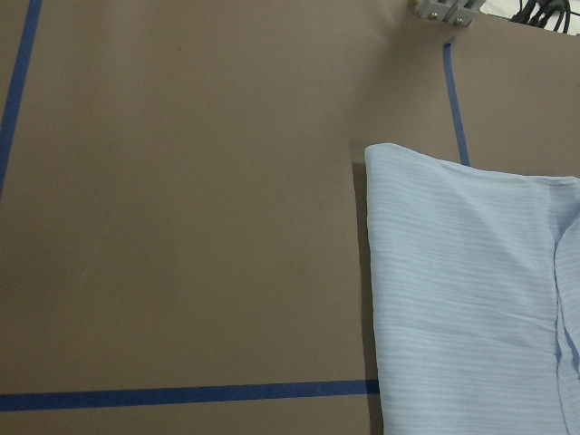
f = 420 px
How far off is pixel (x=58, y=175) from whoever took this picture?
307 millimeters
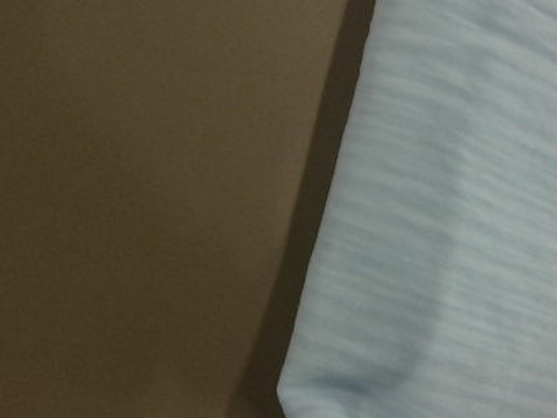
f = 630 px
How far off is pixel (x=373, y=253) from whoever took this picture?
151 millimeters
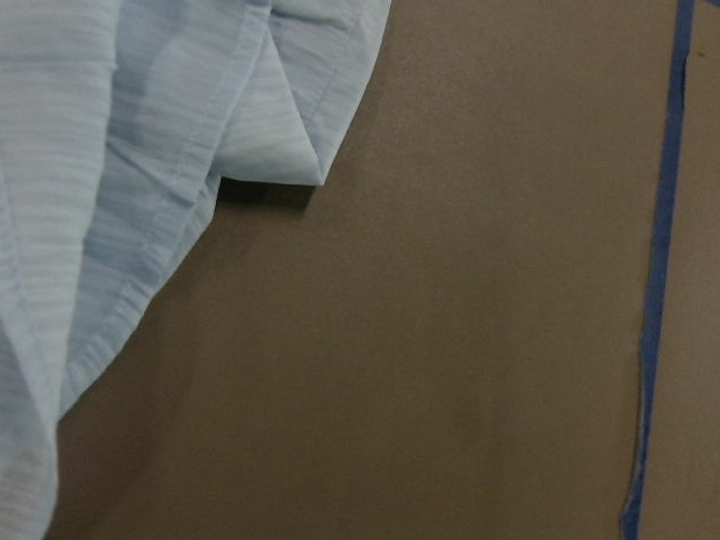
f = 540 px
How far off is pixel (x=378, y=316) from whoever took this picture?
191 millimeters
